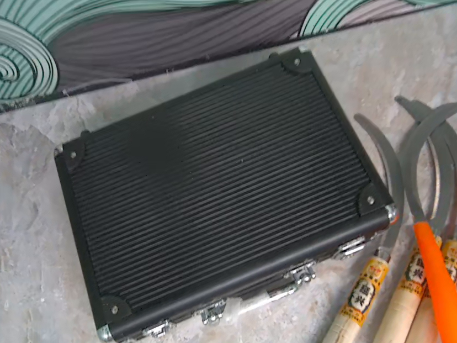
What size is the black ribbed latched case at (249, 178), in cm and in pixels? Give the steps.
Real size ≈ 29.1 cm
Opposite edges: (77, 250), (355, 135)
Size in the image = √((355 - 77)² + (250 - 135)²) = 301 px
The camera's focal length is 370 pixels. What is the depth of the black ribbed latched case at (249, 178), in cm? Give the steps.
Distance = focal length × real size / size in the image = 370 × 29.1 / 301 = 35.8 cm
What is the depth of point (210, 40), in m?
0.49
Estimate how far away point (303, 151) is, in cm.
36.8
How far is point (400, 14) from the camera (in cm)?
49.1
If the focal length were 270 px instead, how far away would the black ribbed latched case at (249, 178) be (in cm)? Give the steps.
Distance = focal length × real size / size in the image = 270 × 29.1 / 301 = 26.1 cm
